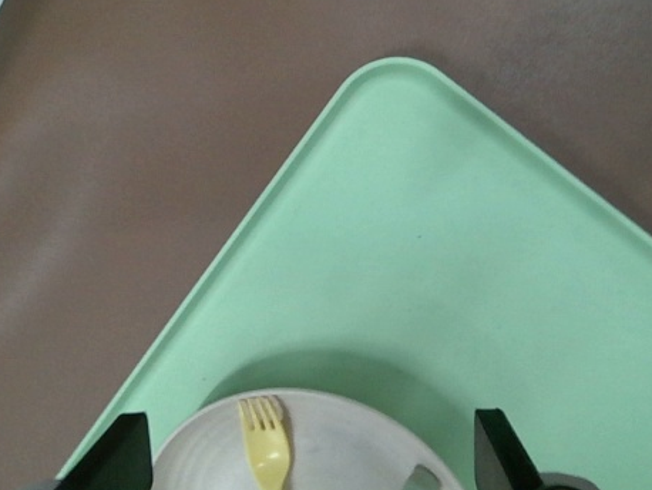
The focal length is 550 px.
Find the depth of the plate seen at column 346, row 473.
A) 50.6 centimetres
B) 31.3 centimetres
B
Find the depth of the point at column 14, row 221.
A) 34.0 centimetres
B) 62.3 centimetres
A
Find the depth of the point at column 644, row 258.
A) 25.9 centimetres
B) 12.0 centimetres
A
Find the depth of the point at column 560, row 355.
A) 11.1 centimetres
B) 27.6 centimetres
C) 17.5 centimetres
B
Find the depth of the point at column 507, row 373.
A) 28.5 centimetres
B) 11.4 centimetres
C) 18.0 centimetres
A
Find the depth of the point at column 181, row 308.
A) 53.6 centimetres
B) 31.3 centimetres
B
